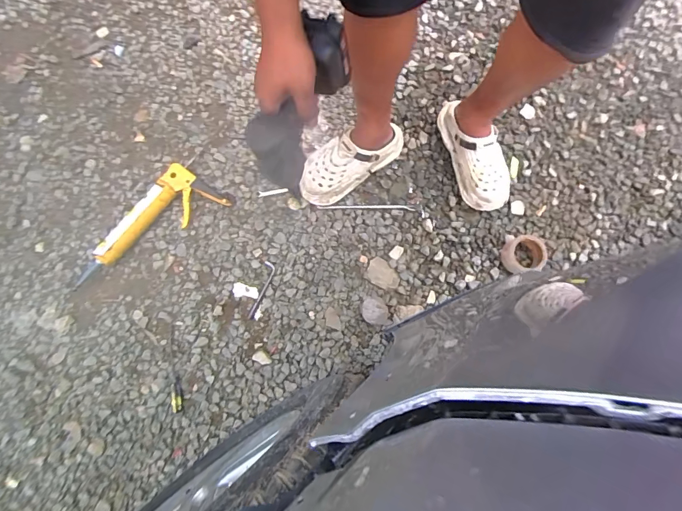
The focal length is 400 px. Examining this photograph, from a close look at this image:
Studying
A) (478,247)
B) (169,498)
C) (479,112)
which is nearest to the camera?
(169,498)

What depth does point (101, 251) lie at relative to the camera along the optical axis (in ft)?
2.976

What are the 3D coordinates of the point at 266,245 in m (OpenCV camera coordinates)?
(-0.184, -0.025, 0.988)

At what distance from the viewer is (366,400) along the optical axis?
0.340 metres

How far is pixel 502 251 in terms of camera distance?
101.1 centimetres

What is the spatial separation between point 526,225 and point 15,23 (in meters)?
1.487

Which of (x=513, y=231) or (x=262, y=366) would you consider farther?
(x=513, y=231)

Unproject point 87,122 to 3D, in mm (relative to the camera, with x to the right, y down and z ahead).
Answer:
(-646, -339, 1019)

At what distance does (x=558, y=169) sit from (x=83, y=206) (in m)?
1.218

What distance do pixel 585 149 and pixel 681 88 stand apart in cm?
34.7

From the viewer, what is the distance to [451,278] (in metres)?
0.997

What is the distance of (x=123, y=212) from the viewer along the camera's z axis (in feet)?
3.216

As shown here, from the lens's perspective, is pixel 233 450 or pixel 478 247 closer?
pixel 233 450

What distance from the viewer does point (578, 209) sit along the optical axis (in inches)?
41.38

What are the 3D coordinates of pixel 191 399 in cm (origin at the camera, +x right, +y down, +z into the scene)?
(-33.7, 32.5, 90.3)

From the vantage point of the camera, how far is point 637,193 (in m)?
1.063

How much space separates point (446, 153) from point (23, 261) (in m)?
1.065

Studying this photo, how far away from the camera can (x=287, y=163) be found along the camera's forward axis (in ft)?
1.773

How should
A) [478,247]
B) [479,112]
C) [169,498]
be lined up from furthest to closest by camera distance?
[478,247], [479,112], [169,498]

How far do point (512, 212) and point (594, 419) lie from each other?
3.032 ft

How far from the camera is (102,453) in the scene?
0.859 meters

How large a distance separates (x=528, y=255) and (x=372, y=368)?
48.6 centimetres

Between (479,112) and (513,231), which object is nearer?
(479,112)
